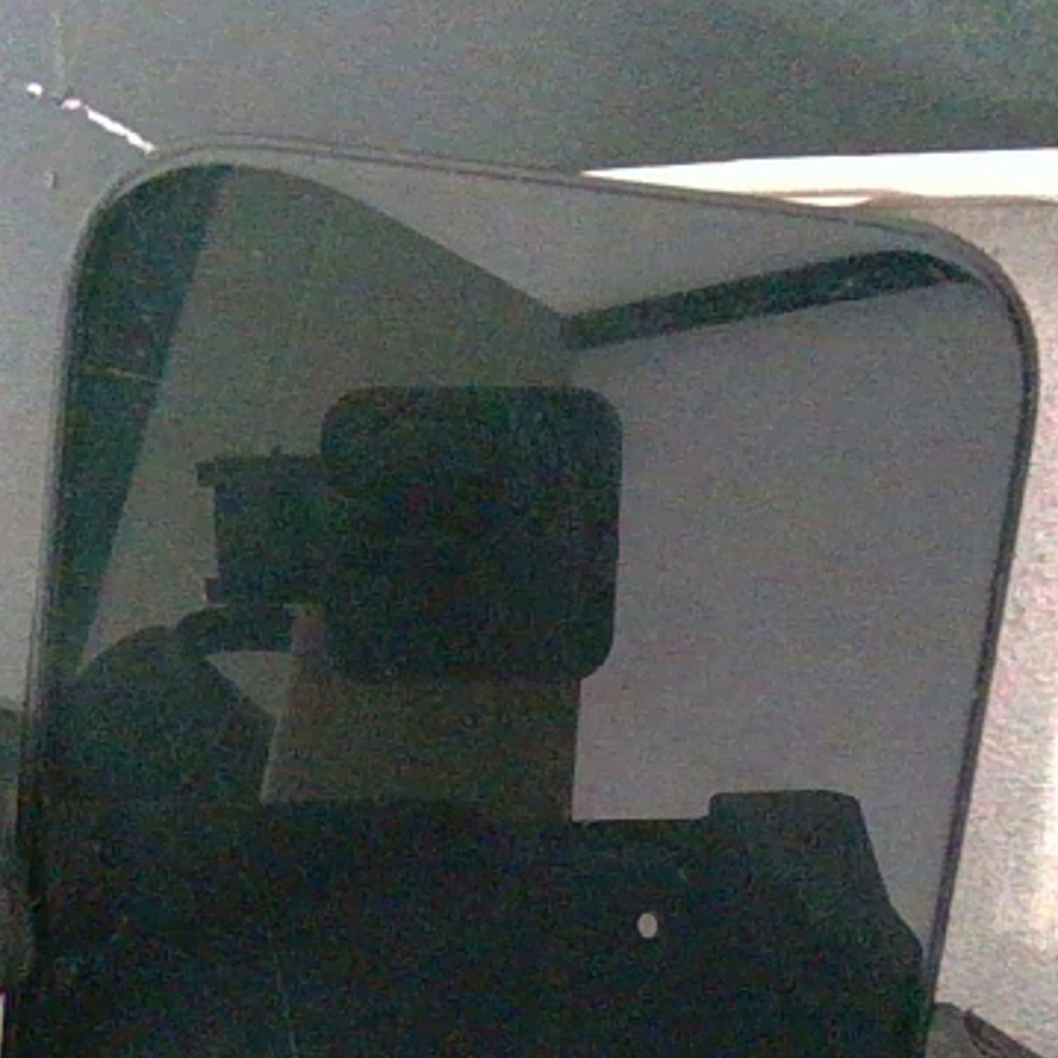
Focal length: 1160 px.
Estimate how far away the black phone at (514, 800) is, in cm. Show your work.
Physical span ≈ 7.1 cm
Endpoints: (32, 751), (955, 846)
Apparent span = √((955 − 32)² + (846 − 751)²) = 928 px
Distance = focal length × physical span / apparent span = 1160 × 7.1 / 928 = 8.9 cm
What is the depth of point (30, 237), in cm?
15.9
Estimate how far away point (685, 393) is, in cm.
8.4
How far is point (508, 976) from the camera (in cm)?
8.9
